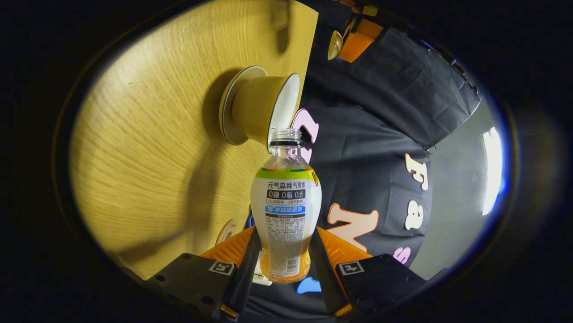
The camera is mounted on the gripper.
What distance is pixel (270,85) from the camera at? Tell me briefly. It's 9.4 cm away.
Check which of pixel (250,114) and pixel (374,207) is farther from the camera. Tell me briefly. Pixel (374,207) lies farther out.
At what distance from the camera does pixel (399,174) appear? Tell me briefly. Close to 85.4 cm.
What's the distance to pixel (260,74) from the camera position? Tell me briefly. About 11.5 cm.
